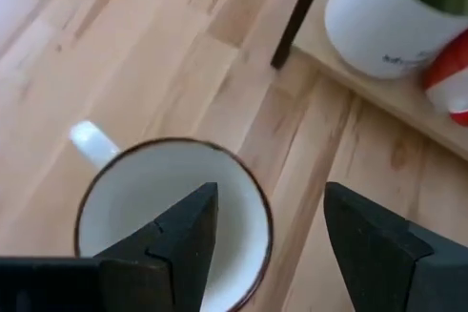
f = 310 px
Q: Suppose the handle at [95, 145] is centered in the frame; which way should the camera turn to center the lettered mug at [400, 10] instead, left or right?
A. right
B. left
A: A.
Q: When the wrist drifts right in the image from above the handle, is it going away from or toward the lettered mug?
A. away from
B. toward
A: B.
